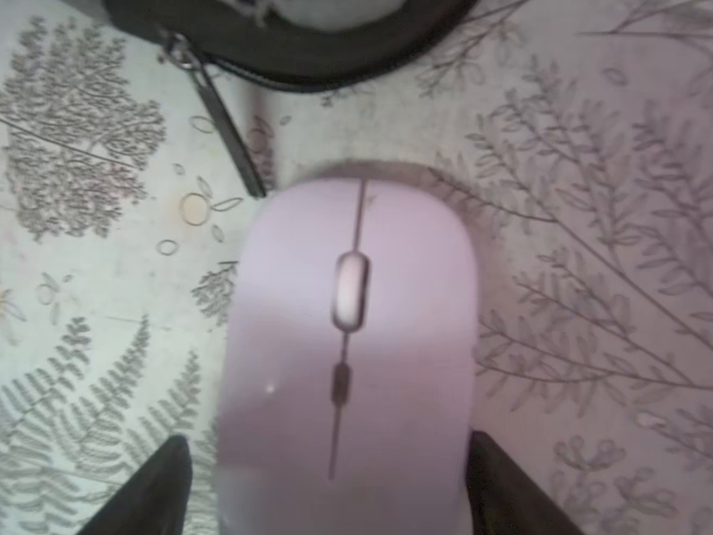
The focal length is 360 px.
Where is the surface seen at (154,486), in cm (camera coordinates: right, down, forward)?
(-4.4, 4.4, 7.6)

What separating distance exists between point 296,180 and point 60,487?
12.3cm

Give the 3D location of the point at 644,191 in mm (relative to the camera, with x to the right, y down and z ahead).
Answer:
(70, -18, 95)

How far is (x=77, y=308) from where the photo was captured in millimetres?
107

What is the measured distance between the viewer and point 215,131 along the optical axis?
10.0 cm

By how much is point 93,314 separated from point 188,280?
34 millimetres

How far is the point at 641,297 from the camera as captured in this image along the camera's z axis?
0.320 feet

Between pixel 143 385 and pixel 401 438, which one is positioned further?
pixel 143 385

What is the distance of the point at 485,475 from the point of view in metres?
0.09

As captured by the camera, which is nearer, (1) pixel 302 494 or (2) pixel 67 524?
(1) pixel 302 494

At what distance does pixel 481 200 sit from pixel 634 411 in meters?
0.06

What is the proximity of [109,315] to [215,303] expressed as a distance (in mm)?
36

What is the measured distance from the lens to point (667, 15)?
0.09 meters

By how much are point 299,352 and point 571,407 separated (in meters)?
0.07

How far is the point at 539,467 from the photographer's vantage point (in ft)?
0.34

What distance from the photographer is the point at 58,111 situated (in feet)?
0.34

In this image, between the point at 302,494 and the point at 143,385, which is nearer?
the point at 302,494

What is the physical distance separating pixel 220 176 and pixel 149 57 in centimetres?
3.9

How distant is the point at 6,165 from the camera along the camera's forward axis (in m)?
0.10

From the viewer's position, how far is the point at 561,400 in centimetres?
10.1

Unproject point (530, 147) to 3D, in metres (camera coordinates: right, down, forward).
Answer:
(0.044, -0.029, 0.096)
